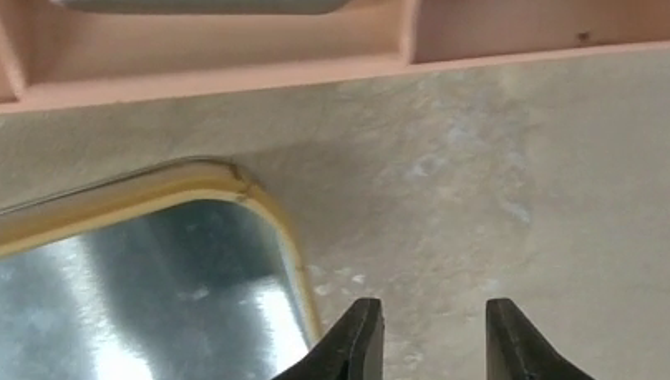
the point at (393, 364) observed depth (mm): 220
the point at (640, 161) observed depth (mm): 226
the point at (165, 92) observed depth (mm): 157
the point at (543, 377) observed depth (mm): 94
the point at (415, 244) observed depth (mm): 216
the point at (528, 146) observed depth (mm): 218
